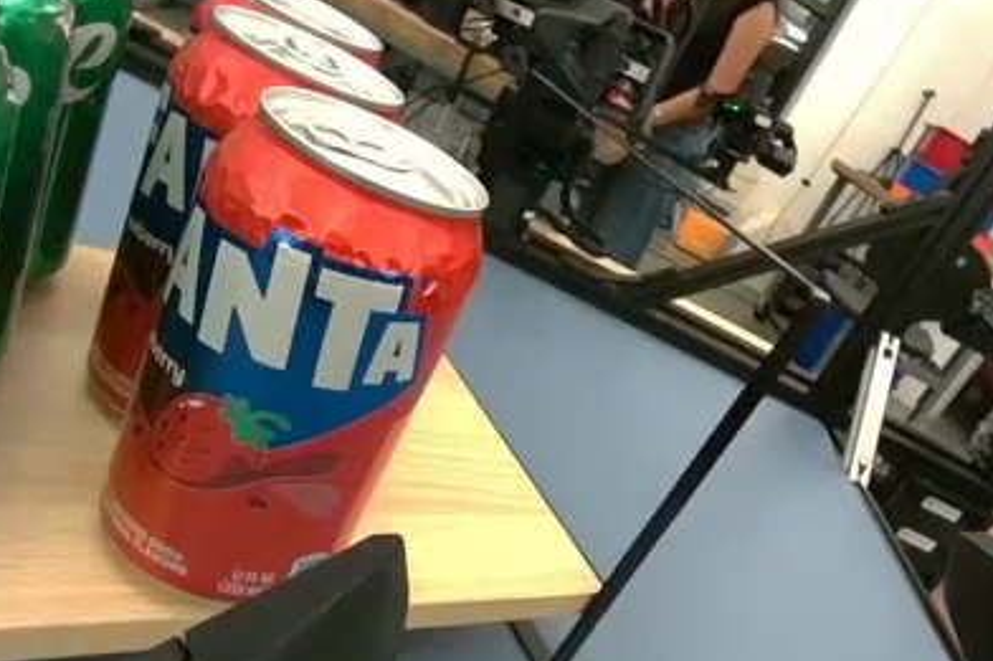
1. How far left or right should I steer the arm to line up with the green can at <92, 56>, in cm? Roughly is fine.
Left by 17 centimeters
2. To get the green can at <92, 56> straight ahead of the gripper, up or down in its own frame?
Up
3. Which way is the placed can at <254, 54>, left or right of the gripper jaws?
Left
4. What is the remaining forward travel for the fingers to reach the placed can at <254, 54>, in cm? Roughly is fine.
Roughly 14 centimeters
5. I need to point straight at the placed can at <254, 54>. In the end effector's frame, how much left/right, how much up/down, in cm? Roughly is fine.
Left by 10 centimeters, up by 7 centimeters
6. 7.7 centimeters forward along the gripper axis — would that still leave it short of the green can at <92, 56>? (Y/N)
Y
